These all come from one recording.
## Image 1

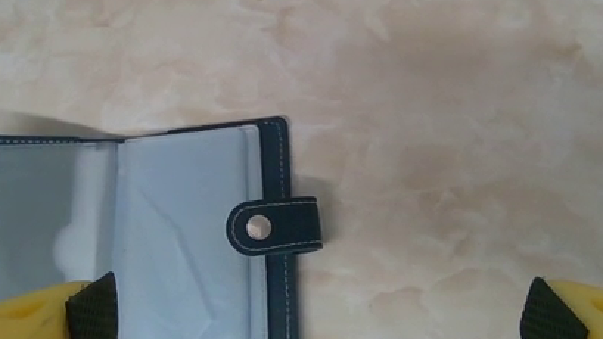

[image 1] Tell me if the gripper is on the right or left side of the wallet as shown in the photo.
right
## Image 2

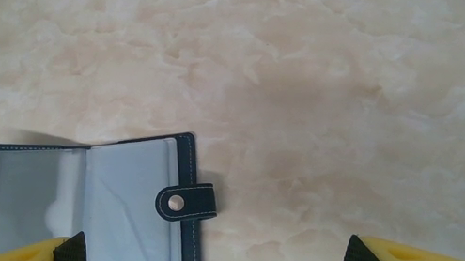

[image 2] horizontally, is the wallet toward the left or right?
left
